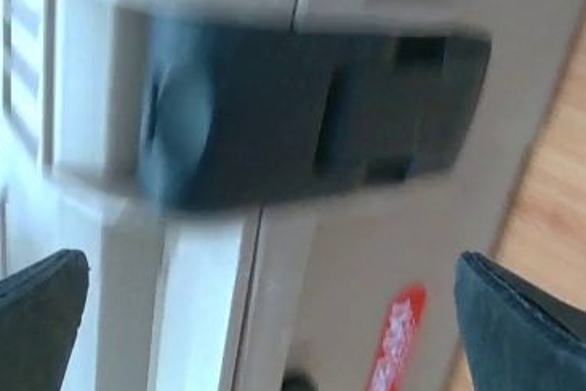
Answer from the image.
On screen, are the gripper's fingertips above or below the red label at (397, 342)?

above

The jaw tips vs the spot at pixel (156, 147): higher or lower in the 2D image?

lower

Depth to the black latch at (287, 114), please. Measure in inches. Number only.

5.7

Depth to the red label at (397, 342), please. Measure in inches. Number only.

11.2

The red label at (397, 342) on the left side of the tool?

nope

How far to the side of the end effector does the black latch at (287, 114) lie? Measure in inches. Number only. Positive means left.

-0.2

